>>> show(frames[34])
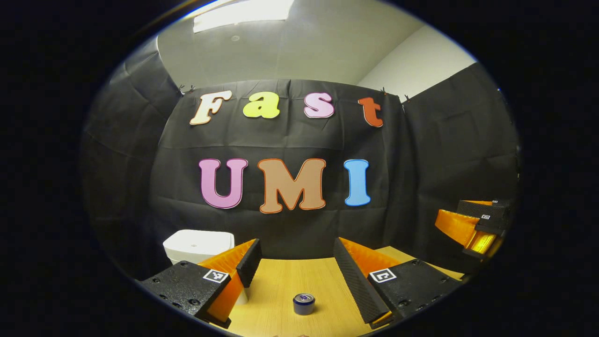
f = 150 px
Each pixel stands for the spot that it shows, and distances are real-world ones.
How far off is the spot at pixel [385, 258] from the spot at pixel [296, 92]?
about 38.1 inches

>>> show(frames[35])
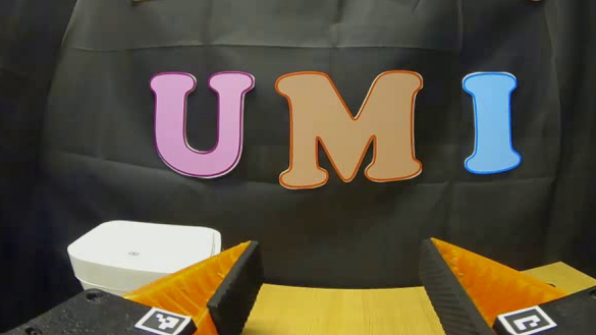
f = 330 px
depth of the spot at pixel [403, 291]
about 29.2 inches

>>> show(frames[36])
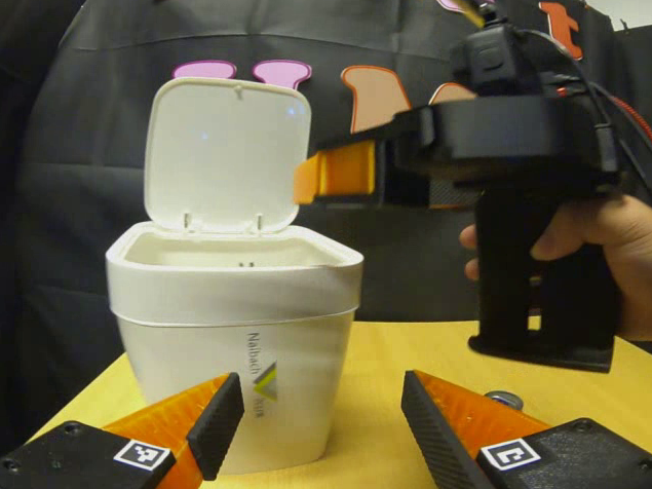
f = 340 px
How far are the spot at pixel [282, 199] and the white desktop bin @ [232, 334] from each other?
about 8.5 inches

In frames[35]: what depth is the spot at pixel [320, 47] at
about 27.0 inches

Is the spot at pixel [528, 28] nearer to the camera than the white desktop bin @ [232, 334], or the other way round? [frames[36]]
the white desktop bin @ [232, 334]

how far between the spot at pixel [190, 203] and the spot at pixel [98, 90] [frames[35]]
about 18.1 inches

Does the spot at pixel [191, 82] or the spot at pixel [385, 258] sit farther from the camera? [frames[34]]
the spot at pixel [191, 82]

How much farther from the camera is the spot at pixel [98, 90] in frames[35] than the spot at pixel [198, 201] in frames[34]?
5.7 inches

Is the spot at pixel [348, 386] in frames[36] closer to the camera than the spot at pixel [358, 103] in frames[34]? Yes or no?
yes

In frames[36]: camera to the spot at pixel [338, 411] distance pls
about 15.7 inches

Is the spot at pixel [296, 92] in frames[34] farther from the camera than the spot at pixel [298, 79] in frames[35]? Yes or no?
yes

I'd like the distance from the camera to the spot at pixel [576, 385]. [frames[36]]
about 15.7 inches

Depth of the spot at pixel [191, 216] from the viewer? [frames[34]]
about 24.6 inches

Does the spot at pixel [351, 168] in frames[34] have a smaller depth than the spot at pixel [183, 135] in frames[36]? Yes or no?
no

